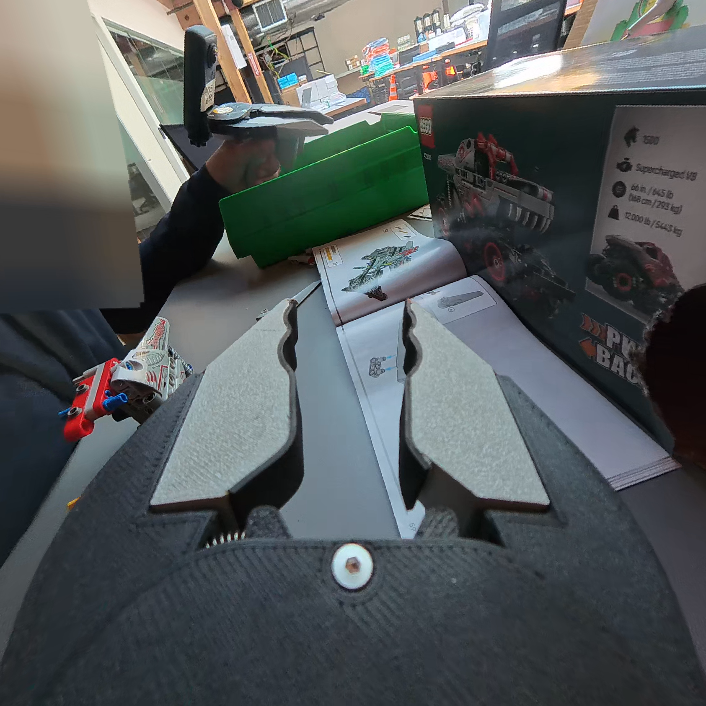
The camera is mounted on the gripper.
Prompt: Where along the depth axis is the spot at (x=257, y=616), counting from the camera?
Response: 2 inches.

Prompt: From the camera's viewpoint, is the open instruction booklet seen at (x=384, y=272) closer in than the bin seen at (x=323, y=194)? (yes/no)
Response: Yes.

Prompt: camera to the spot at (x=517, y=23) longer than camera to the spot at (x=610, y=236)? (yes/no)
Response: Yes.

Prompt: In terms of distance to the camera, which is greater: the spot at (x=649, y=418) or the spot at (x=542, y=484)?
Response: The spot at (x=649, y=418).

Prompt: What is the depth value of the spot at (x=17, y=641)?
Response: 2 inches.

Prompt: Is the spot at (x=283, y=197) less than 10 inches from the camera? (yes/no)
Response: No.

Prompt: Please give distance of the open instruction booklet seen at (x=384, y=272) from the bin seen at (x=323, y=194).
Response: 7 inches.

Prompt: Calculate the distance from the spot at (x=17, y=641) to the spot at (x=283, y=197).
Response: 17 inches.

